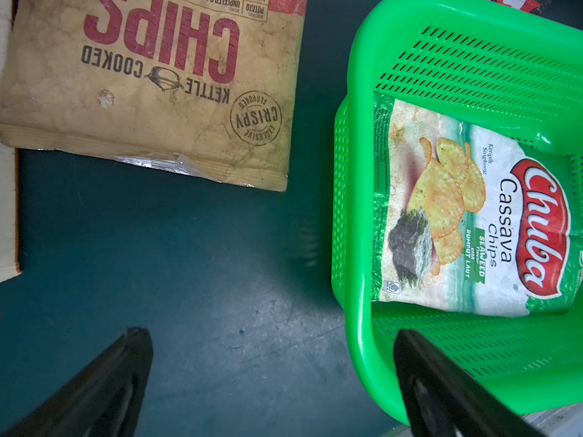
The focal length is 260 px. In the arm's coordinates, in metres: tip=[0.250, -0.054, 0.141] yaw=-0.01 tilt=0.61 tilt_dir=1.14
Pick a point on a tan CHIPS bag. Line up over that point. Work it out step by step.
Tan CHIPS bag: pixel (151, 66)
Where the gripper would land: (231, 274)
Gap right in the picture ≈ -0.065 m
Gap up in the picture ≈ 0.151 m
Picture right, in the arm's axes = (cos(yaw), sin(yaw)) = (cos(-0.01), sin(-0.01)) = (1.000, -0.010)
Picture up, in the arm's axes = (-sin(yaw), cos(yaw)) = (0.010, 1.000)
Move = gap right × picture right + gap up × picture up = -0.065 × (1.000, -0.010) + 0.151 × (0.010, 1.000) = (-0.063, 0.152) m
New position = tip + move = (0.250, -0.054) + (-0.063, 0.152) = (0.187, 0.098) m
Distance to move = √((-0.063)² + 0.152²) = 0.165 m
Already lined up (within 0.02 m)? 0.165 ≥ 0.02, so no
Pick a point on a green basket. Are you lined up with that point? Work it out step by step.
Green basket: pixel (459, 55)
Where the gripper would land: (231, 274)
Gap right in the picture ≈ 0.166 m
Gap up in the picture ≈ 0.164 m
Picture right, in the arm's axes = (cos(yaw), sin(yaw)) = (cos(-0.01), sin(-0.01)) = (1.000, -0.010)
Picture up, in the arm's axes = (-sin(yaw), cos(yaw)) = (0.010, 1.000)
Move = gap right × picture right + gap up × picture up = 0.166 × (1.000, -0.010) + 0.164 × (0.010, 1.000) = (0.168, 0.162) m
New position = tip + move = (0.250, -0.054) + (0.168, 0.162) = (0.418, 0.108) m
Distance to move = √(0.168² + 0.162²) = 0.233 m
Lined up (within 0.02 m)? 0.233 ≥ 0.02, so no
